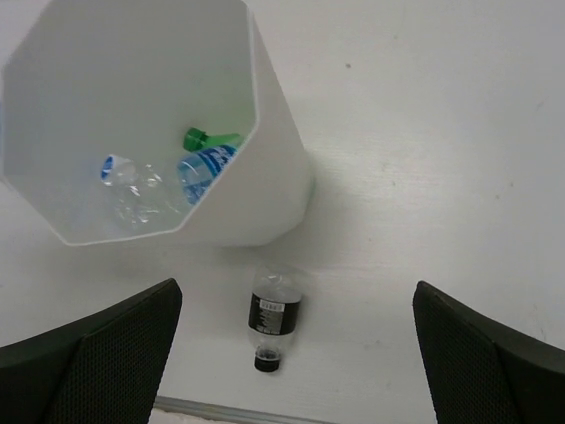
Q1. If we cropped this photo down to only its right half, would the part of the bin at x=108, y=77 still be in it?
Options: no | yes
A1. no

Q2. Should the operator aim the camera further right or left to push the bin at x=108, y=77 out of the frame sooner?
Options: right | left
A2. right

